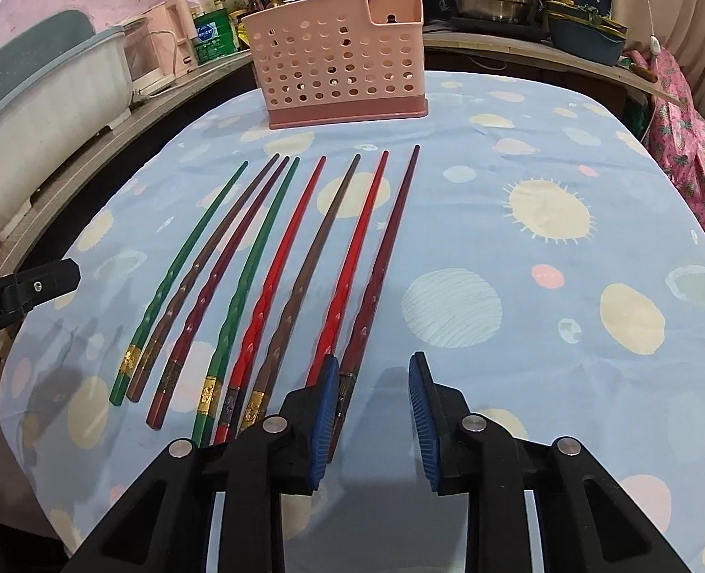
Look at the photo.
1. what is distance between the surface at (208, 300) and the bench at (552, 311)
7.5 inches
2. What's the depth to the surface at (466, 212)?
7.4 inches
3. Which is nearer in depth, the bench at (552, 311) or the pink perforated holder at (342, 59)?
the bench
